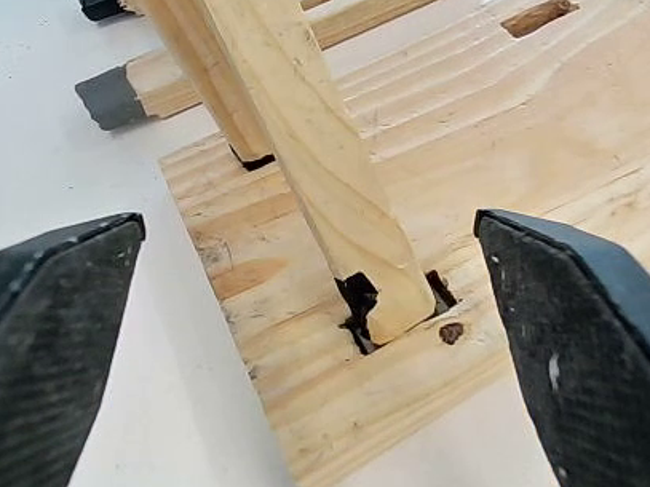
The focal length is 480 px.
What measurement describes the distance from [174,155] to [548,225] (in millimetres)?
167

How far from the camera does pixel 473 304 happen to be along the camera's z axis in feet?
0.510

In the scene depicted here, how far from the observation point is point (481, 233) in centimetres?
10.5

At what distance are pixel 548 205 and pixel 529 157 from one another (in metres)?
0.022

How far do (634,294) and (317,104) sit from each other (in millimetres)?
86

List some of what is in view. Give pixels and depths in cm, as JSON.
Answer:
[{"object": "crossbar", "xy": [285, 115], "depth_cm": 12.5}]

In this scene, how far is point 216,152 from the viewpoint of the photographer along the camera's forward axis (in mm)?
208

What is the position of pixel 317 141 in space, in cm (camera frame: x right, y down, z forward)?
(-0.2, -2.8, 12.8)

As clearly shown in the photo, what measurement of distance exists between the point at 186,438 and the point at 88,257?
10.5 centimetres

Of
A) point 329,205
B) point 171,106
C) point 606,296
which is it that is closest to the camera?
point 606,296

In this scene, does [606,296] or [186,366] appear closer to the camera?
[606,296]

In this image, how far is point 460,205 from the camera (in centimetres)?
17.5

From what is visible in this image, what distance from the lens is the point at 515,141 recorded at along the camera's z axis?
0.188 m

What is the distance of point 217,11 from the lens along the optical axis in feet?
0.390

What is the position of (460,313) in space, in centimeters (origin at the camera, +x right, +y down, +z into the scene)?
(4.2, 2.1, 15.4)

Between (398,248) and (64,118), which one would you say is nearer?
(398,248)

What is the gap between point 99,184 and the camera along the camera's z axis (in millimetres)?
228

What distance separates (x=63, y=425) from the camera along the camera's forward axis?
71mm
